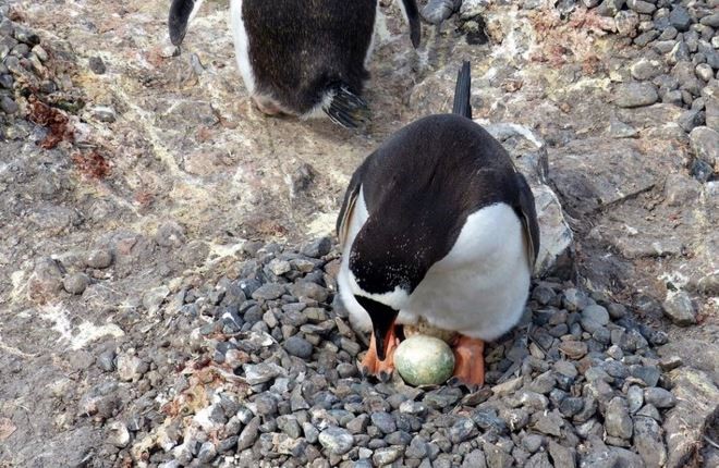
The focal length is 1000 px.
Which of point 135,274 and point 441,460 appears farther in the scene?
point 135,274

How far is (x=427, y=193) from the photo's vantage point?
3217mm

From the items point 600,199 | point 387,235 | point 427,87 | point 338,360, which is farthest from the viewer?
point 427,87

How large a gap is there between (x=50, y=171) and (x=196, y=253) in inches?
34.3

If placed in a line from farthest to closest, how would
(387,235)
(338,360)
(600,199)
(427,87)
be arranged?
(427,87) > (600,199) > (338,360) > (387,235)

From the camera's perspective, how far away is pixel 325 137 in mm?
5238

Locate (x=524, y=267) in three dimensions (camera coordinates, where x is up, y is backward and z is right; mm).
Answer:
(-120, -3631, 597)

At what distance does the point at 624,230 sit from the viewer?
4.45 metres

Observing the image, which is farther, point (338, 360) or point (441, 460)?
point (338, 360)

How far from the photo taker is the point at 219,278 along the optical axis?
399cm

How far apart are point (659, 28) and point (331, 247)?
2305 millimetres

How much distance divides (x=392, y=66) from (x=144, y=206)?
5.94 feet

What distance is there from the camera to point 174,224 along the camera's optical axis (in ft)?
14.4

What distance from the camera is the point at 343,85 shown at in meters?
5.16

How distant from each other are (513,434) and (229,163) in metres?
2.28

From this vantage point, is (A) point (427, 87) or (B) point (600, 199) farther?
(A) point (427, 87)

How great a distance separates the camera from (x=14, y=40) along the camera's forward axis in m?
4.98

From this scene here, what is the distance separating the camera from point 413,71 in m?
5.62

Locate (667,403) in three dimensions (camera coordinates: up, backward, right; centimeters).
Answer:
(-54, -320, 98)

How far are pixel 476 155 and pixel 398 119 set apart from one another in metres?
1.99

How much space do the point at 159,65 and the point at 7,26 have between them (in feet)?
2.63

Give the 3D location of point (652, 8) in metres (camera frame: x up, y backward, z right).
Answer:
(1.18, -5.23, 1.53)

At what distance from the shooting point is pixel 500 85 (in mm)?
5348
